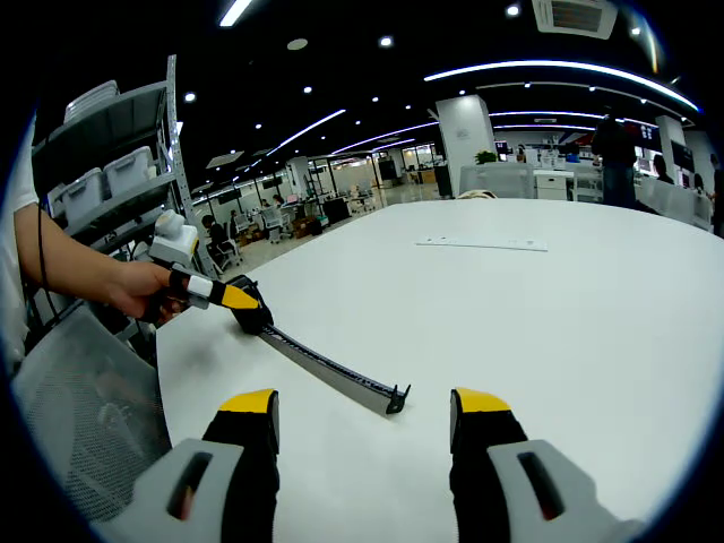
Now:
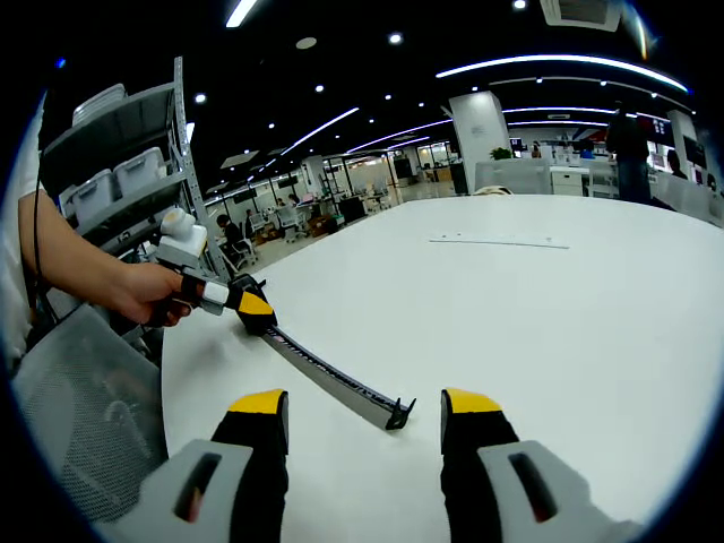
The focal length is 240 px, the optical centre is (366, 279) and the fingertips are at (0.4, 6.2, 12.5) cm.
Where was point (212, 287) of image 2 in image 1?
[196, 281]
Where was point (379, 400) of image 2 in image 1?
[377, 388]
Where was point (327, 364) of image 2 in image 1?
[326, 359]
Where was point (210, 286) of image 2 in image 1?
[195, 280]
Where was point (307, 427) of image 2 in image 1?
[304, 419]
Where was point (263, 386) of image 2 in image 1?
[257, 383]
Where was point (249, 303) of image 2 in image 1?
[232, 296]
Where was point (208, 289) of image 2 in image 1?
[192, 282]
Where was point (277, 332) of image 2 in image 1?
[274, 330]
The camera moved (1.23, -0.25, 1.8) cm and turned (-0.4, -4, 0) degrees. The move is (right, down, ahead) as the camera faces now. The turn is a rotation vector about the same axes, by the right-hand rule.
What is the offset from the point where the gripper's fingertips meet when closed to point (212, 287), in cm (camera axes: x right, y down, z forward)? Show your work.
Match in image 1: (196, 281)
Lens distortion: too large to triangulate
Estimated depth ≈ 25.4 cm
Right of the camera ≈ -19.1 cm
Down from the camera ≈ 1.1 cm
From the fingertips = (right, down, depth) − fingertips = (-19.1, 1.1, 25.4) − (0.4, 6.2, 12.5) = (-19.5, -5.1, 12.9) cm
Between the fingers? no
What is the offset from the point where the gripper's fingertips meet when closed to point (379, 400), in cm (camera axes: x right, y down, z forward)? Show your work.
Match in image 1: (377, 388)
Lens distortion: small
With the camera's turn undone = (377, 388) rotated by (0.4, 4, 0) degrees = (394, 387)
Disparity in x = 394 − 379 = 15 px
Pixels from centre = 394 − 366 = 28 px
Depth = (focal length × move right − pixels from centre × move ahead) / disparity = (240 × 1.23 − 28 × 1.8) / 15 = (295.2 − 50.4) / 15 = 244.8 / 15 = 16.3 cm
Right of the camera ≈ 1.0 cm
Down from the camera ≈ 9.0 cm
From the fingertips = (right, down, depth) − fingertips = (1.0, 9.0, 16.3) − (0.4, 6.2, 12.5) = (0.6, 2.8, 3.8) cm
Between the fingers? no
